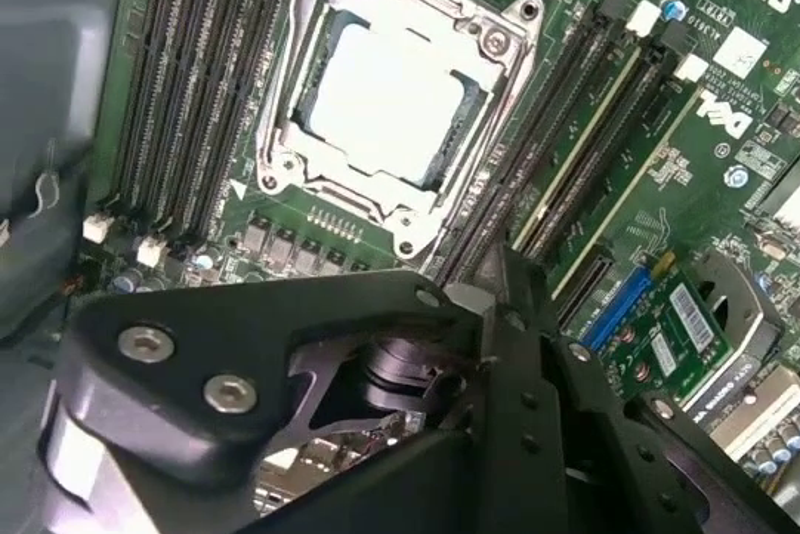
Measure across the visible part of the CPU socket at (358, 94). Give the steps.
Real size ~ 7.7 cm
Edges: (274, 70), (497, 135)
Size in the image = sqrt((497 - 274)**2 + (135 - 70)**2) = 232 px
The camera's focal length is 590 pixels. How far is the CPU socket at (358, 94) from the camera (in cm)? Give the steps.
Depth = focal length * real size / size in the image = 590 * 7.7 / 232 = 19.6 cm
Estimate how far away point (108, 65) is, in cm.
19.7
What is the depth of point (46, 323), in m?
0.233
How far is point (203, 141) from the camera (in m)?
0.208
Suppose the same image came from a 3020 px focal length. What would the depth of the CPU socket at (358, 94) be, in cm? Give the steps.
Depth = focal length * real size / size in the image = 3020 * 7.7 / 232 = 100.2 cm
